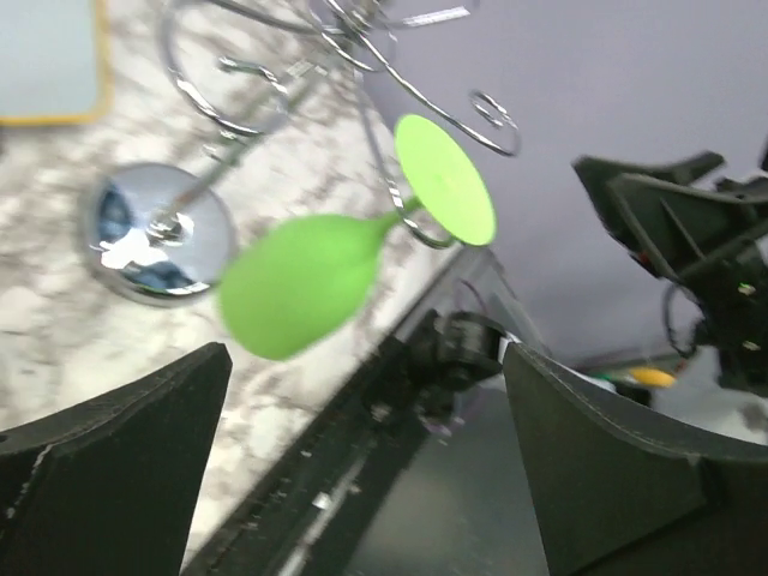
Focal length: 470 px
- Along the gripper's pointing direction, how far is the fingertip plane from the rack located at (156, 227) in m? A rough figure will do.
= 0.25
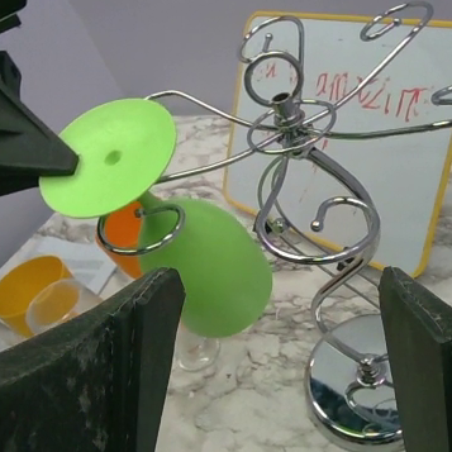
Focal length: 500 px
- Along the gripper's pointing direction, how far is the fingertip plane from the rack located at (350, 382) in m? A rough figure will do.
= 0.11
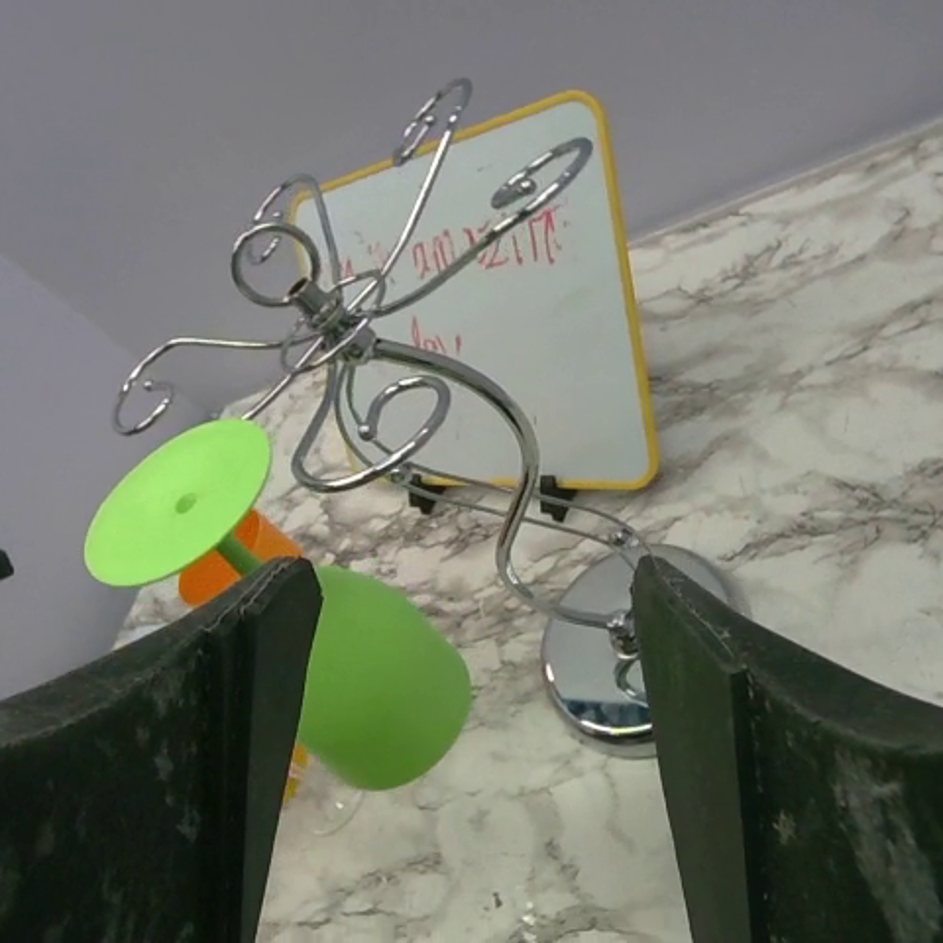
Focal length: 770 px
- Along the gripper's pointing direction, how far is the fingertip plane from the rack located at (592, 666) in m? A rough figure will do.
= 0.15
